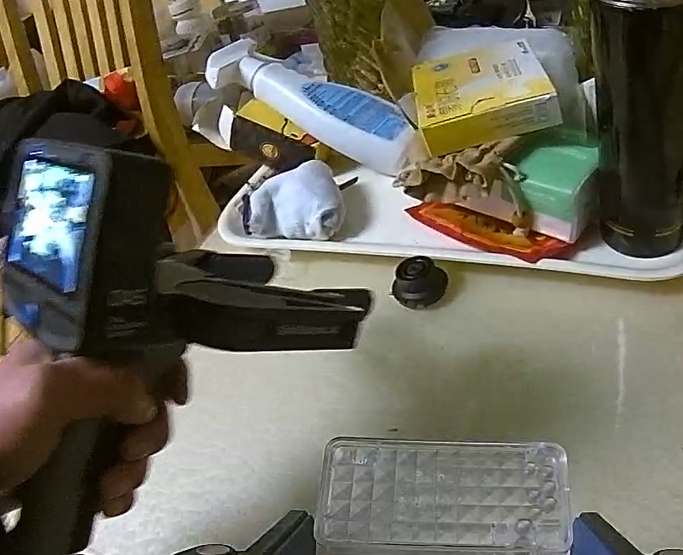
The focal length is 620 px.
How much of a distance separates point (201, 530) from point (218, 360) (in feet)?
0.469

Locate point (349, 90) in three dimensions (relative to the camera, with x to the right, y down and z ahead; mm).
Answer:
(3, -176, 578)

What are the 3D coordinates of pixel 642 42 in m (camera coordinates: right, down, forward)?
(0.164, -0.142, 0.314)

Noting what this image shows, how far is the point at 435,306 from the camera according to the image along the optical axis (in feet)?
1.439

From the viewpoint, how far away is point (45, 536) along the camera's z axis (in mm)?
246

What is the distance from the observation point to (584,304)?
1.305 ft

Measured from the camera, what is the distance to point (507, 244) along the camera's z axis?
443 mm

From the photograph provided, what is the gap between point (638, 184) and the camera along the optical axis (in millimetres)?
378

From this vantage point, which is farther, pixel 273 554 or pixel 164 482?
pixel 164 482

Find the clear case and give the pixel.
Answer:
(445, 498)

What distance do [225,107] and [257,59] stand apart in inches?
2.28

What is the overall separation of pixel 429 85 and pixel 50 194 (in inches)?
12.73

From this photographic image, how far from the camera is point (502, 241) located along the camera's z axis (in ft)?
1.470

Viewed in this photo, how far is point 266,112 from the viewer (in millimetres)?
593

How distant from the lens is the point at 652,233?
39.4cm

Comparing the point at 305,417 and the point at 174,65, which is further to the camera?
the point at 174,65

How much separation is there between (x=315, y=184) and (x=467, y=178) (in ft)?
0.499

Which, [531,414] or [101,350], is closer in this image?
[101,350]
